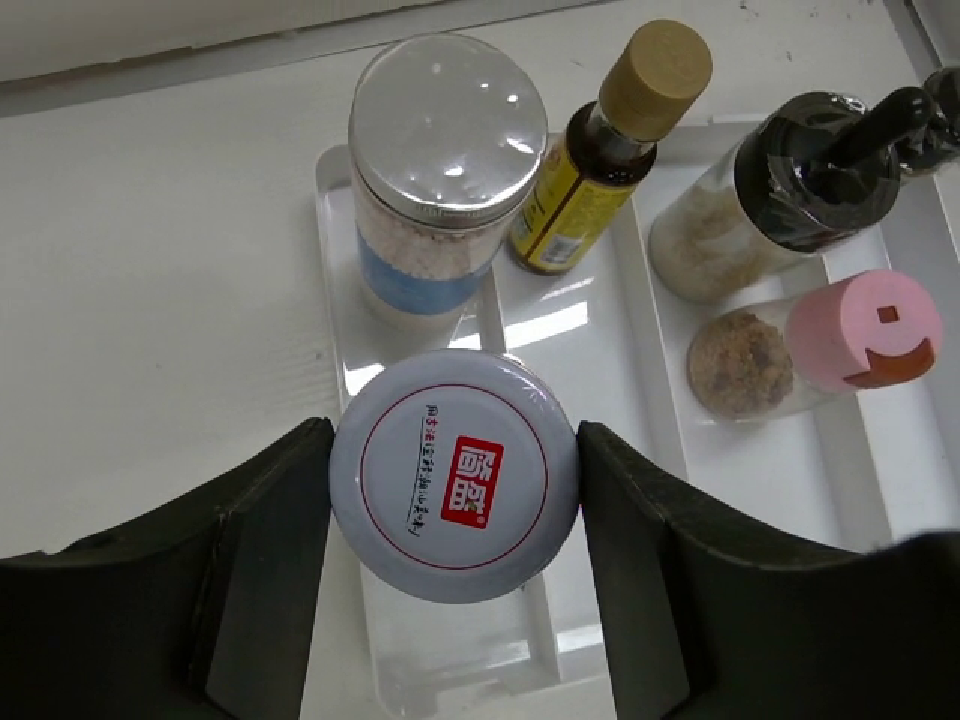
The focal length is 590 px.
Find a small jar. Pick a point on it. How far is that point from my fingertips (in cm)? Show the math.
Where the fingertips would meet: pixel (461, 432), depth ~ 14.9 cm
Small jar: pixel (774, 359), depth ~ 26.6 cm
Forward = object depth - fingertip depth = 26.6 - 14.9 = 11.7 cm
Right of the fingertips ~ 13.9 cm
Down from the fingertips ~ -2.1 cm
Straight-line distance = sqrt(forward**2 + right**2 + down**2) = sqrt(11.7**2 + 13.9**2 + (-2.1)**2) = 18.3 cm
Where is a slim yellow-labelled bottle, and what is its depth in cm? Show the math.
Pixel: (605, 153)
Edge pixels: (569, 122), (646, 173)
Span in the image = sqrt((646 - 569)**2 + (173 - 122)**2) = 92 px
True span ~ 3.6 cm
Distance = focal length * true span / span in the image = 590 * 3.6 / 92 = 23.1 cm
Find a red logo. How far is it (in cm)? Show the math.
Pixel: (474, 465)
Edge pixels: (463, 524), (480, 440)
Span in the image = sqrt((480 - 463)**2 + (524 - 440)**2) = 86 px
True span ~ 1.9 cm
Distance = focal length * true span / span in the image = 590 * 1.9 / 86 = 13.0 cm
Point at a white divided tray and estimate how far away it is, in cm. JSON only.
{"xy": [855, 473], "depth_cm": 31.6}
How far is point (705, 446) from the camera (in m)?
0.323
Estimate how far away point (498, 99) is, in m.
0.168
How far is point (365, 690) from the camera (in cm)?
27.5
